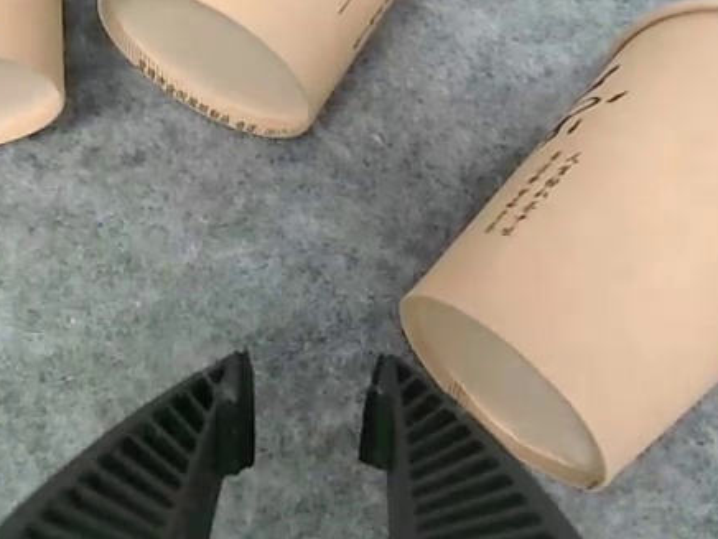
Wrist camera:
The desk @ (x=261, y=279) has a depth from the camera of 173 mm.
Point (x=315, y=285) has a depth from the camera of 176 mm.
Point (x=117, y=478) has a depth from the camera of 96 mm.
